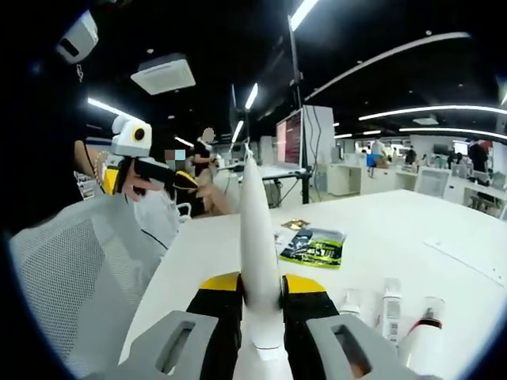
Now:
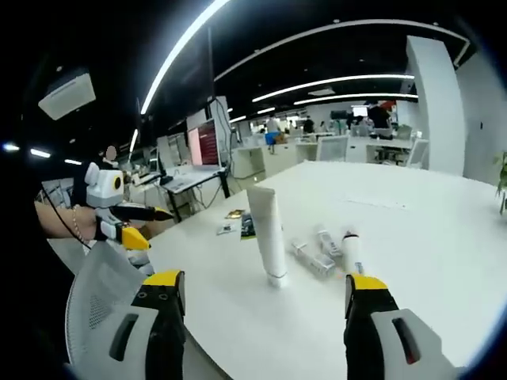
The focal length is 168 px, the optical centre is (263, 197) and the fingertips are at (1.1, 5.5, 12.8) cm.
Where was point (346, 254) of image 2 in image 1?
[407, 351]
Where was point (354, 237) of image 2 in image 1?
[434, 328]
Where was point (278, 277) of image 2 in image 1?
[261, 348]
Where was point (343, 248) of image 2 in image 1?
[406, 341]
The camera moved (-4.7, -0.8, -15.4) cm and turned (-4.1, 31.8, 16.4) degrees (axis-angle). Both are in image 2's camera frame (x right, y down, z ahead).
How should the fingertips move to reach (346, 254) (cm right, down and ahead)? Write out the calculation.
Same point in image 1: (407, 351)
Lens distortion: too large to triangulate
Estimated depth: about 26.9 cm
Right of the camera: about 15.4 cm
Down from the camera: about 10.5 cm
From the fingertips = (right, down, depth) - fingertips = (15.4, 10.5, 26.9) - (1.1, 5.5, 12.8) = (14.3, 5.0, 14.1) cm
Would the fingertips close on that exact spot? no
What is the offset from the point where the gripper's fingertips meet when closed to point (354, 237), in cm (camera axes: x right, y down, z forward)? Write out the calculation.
Same point in image 1: (434, 328)
Lens distortion: too large to triangulate
Estimated depth: about 29.5 cm
Right of the camera: about 18.4 cm
Down from the camera: about 8.1 cm
From the fingertips = (right, down, depth) - fingertips = (18.4, 8.1, 29.5) - (1.1, 5.5, 12.8) = (17.3, 2.6, 16.7) cm
Would the fingertips close on that exact spot? no
